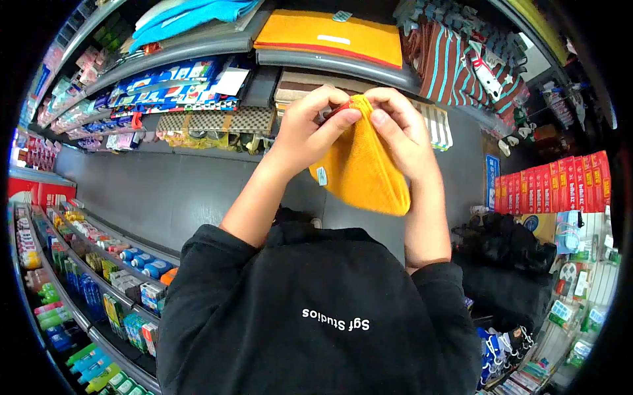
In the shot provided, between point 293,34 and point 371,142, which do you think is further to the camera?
point 293,34

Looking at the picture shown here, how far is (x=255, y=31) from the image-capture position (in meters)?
0.326

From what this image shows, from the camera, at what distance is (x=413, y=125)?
191 mm

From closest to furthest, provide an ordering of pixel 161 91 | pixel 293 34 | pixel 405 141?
pixel 405 141 → pixel 293 34 → pixel 161 91

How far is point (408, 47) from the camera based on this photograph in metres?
0.350

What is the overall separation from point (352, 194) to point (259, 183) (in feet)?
0.455

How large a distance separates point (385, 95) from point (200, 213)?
1.757 m

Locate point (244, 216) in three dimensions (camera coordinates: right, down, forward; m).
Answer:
(-0.103, 0.019, 0.273)

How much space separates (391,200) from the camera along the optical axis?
10.11 inches

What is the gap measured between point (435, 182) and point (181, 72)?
0.721 meters

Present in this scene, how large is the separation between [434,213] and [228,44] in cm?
54.0

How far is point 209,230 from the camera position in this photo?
0.276 metres

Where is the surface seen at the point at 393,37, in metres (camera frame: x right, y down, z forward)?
(0.196, -0.430, 0.366)

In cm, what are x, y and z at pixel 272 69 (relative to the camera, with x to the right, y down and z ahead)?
(-15.6, -46.8, 58.2)

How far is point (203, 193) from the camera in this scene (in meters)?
1.563

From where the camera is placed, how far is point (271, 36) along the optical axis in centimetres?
34.5

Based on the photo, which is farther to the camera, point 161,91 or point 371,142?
point 161,91

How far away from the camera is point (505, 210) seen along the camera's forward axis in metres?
1.321

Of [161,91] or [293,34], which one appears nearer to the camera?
[293,34]

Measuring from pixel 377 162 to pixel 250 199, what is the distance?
0.169 m

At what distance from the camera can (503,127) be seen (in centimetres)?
147.5

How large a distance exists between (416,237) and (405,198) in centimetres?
7.9

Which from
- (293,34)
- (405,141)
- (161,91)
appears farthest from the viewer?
(161,91)
